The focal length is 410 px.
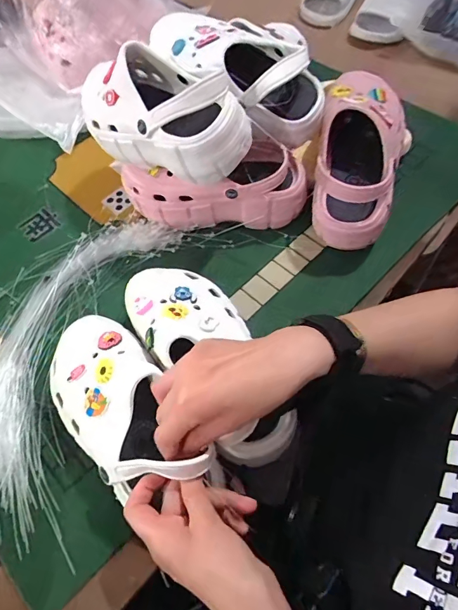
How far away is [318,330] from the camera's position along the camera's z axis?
0.33m

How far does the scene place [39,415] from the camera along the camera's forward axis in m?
0.47

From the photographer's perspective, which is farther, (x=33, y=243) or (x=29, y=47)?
(x=29, y=47)

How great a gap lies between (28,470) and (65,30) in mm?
712

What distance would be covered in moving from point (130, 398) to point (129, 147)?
309mm

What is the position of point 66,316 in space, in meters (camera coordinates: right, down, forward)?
(-0.212, 0.015, 0.528)

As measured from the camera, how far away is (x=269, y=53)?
519 millimetres

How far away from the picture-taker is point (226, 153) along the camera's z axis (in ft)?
1.46

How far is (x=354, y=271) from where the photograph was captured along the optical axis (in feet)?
1.77

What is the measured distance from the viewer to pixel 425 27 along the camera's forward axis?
2.392 ft

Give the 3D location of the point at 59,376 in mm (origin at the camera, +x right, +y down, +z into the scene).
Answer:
(-176, 74, 420)

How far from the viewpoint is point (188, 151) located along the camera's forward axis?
43.2 cm

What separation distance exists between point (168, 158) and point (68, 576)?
44.7cm

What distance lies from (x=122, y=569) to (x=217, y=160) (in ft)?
1.41

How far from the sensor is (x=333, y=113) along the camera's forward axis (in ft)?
1.70

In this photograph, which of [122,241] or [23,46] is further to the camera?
[23,46]

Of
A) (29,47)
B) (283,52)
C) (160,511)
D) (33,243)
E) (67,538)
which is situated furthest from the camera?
(29,47)

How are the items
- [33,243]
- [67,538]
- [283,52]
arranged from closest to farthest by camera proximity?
[67,538] → [283,52] → [33,243]

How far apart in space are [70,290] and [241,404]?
0.34 m

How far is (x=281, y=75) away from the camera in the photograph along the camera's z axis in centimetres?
46.5

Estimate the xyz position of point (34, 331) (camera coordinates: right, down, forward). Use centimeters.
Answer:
(-24.9, 3.4, 51.9)

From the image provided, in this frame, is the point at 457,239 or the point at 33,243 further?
the point at 457,239

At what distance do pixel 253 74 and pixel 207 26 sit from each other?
0.330ft
